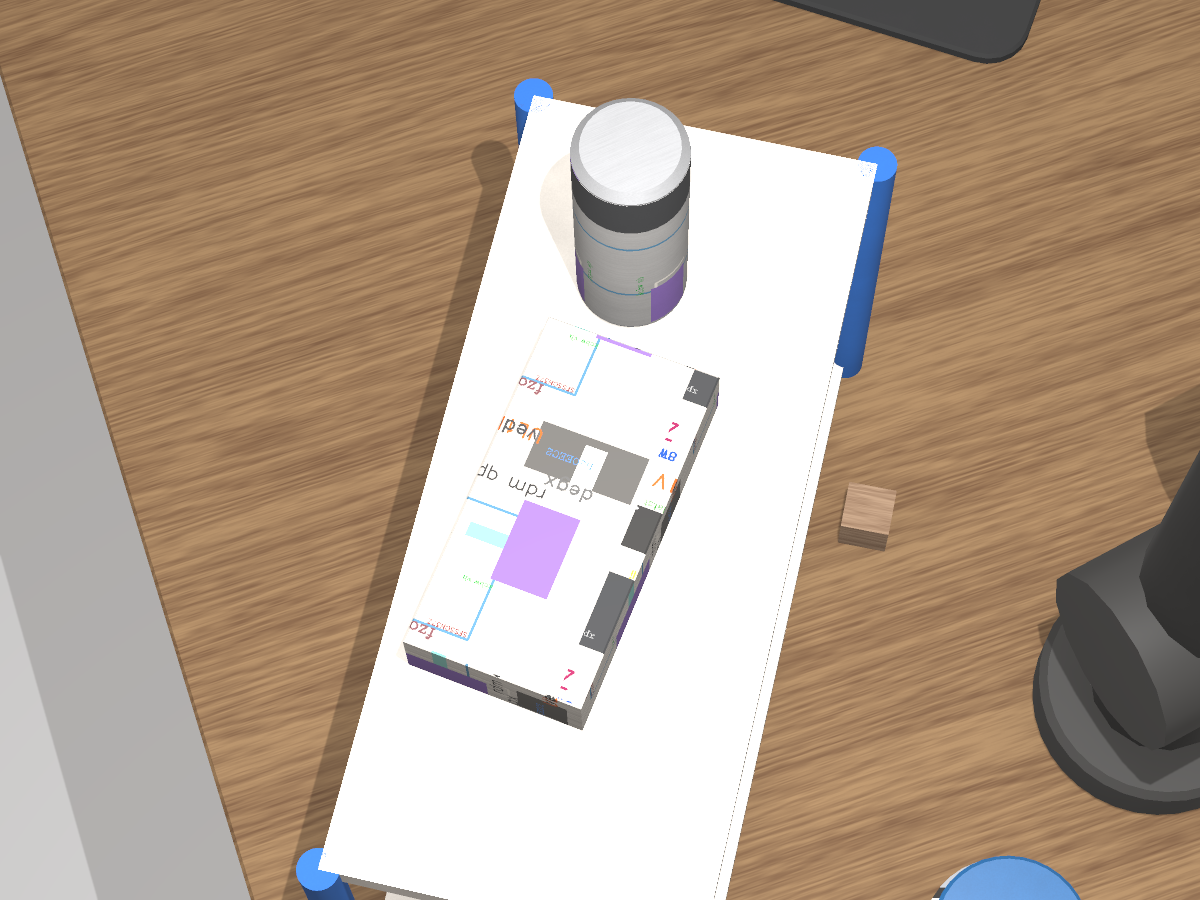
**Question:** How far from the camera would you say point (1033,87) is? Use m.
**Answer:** 1.64 m

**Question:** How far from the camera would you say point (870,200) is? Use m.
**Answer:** 1.37 m

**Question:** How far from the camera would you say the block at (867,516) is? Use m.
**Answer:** 1.51 m

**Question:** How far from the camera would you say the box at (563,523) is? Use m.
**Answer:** 1.25 m

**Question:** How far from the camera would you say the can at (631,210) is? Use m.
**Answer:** 1.21 m

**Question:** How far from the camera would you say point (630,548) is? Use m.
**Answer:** 1.24 m

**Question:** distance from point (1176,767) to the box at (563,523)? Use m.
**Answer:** 0.40 m

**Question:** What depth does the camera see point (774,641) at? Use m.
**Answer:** 1.50 m

